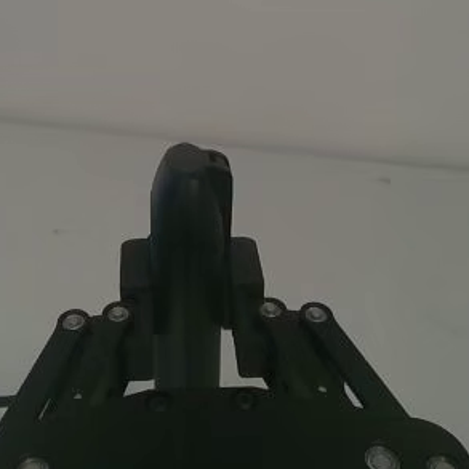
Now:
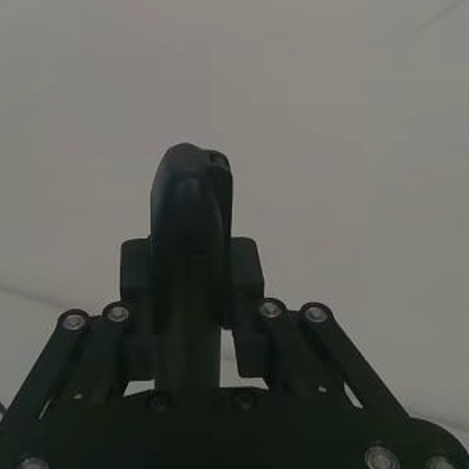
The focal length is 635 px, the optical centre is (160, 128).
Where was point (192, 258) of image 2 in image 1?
moved
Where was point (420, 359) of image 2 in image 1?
[358, 102]
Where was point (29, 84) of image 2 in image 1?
out of view
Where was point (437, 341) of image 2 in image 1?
[375, 80]
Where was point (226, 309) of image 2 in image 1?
on the gripper
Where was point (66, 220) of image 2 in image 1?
out of view
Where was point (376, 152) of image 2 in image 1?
out of view
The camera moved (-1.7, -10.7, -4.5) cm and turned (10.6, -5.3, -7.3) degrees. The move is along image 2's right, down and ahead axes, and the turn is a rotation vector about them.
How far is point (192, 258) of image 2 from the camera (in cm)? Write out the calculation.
Match in image 1: it moved, so can't triangulate
Depth ≈ 15.1 cm
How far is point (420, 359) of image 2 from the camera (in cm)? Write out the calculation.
Match in image 1: (358, 102)
Lens distortion: small
Corrected for the turn = (358, 102) rotated by (-10.6, 5.3, 7.3) degrees = (422, 252)
Shift in y = 252 − 359 = -107 px
Pixels from centre = 252 − 128 = 124 px
Depth = (focal length × move down − pixels from centre × move ahead) / shift = (635 × (-10.7) − 124 × (-4.5)) / (-107) = (-6794.5 − (-558)) / (-107) = -6236.5 / (-107) = 58.3 cm
